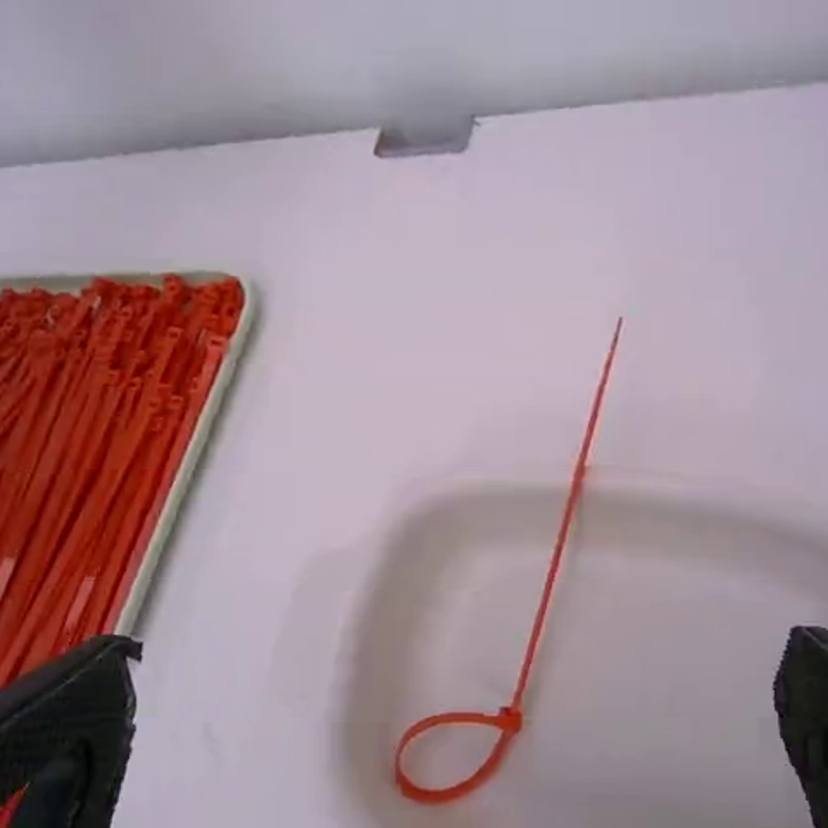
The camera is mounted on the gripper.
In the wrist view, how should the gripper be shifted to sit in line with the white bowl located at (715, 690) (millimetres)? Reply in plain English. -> 91 mm to the right and 118 mm down.
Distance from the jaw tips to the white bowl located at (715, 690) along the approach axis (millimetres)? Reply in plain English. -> That'd be 104 mm.
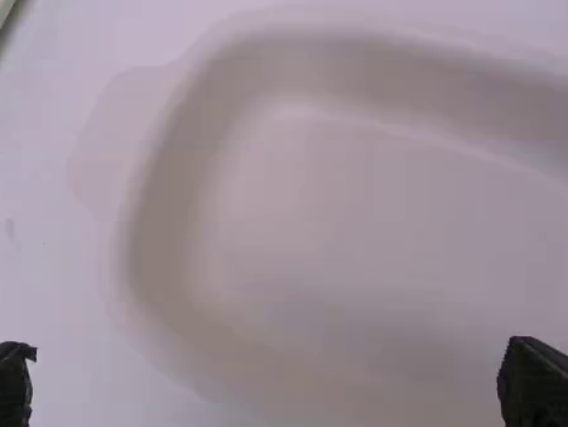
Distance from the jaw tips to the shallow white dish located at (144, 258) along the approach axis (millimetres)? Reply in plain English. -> That'd be 83 mm.
